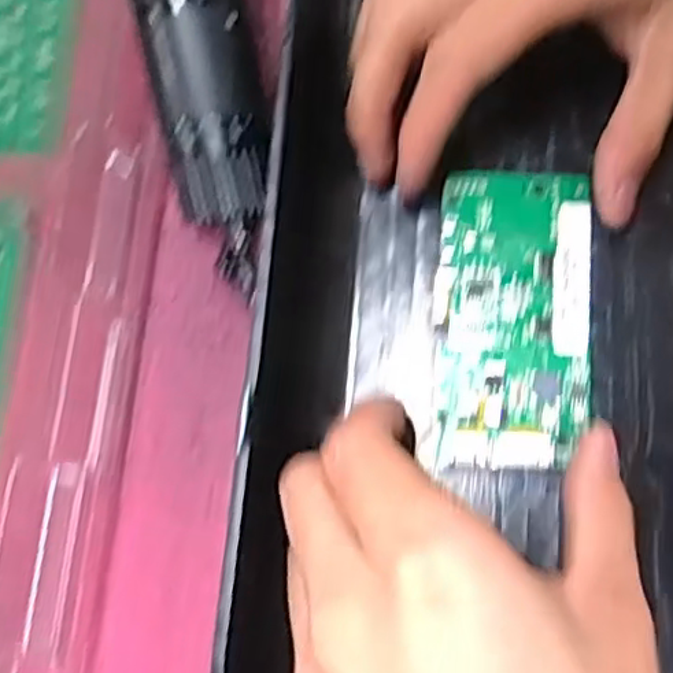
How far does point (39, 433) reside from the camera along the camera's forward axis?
10.73 inches

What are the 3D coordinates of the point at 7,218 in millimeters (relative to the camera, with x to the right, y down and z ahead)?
(-100, -38, 289)

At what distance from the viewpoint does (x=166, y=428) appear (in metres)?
0.271

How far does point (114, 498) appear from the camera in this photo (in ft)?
0.877

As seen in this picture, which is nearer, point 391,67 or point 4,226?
point 391,67

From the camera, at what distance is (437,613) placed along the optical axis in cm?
15.9

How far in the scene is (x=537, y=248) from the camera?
252mm

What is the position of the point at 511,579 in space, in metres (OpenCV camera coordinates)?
(0.038, 0.051, 0.166)

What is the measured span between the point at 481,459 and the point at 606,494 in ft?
0.133

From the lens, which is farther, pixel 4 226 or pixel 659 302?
pixel 4 226

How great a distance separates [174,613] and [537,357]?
0.433 ft

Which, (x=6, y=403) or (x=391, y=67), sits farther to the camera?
(x=6, y=403)

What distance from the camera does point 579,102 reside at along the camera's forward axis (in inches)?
12.65

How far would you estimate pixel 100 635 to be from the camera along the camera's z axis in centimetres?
25.7

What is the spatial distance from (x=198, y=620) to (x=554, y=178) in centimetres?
17.4

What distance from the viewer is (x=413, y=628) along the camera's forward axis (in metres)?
0.159

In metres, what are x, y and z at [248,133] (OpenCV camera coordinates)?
(-0.024, -0.063, 0.263)

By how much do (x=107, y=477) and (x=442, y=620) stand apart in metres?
0.141

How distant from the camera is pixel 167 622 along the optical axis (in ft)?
0.841

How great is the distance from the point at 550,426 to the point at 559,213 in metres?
0.070

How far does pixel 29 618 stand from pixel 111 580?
0.023 metres
